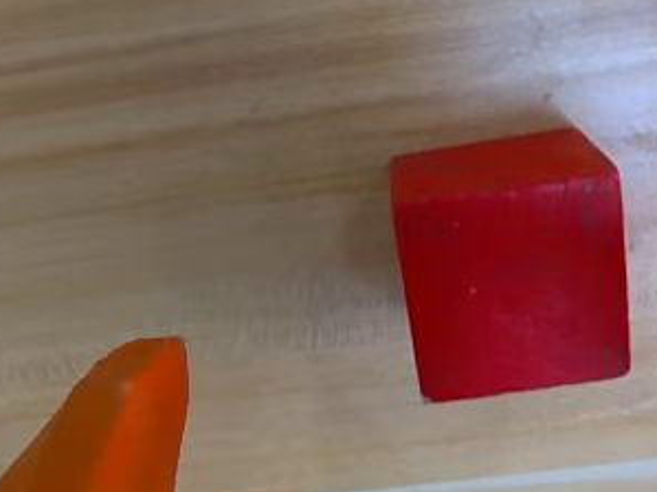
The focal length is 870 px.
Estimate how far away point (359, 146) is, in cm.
18.6
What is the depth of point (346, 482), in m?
0.22
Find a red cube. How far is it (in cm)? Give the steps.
Location: (508, 225)
Opposite edges: (402, 279), (624, 248)
Apparent size = √((624 - 402)² + (279 - 248)²) = 224 px
Physical size ≈ 3.9 cm
Depth = focal length · physical size / apparent size = 870 · 3.9 / 224 = 15.1 cm
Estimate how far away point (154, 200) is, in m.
0.19
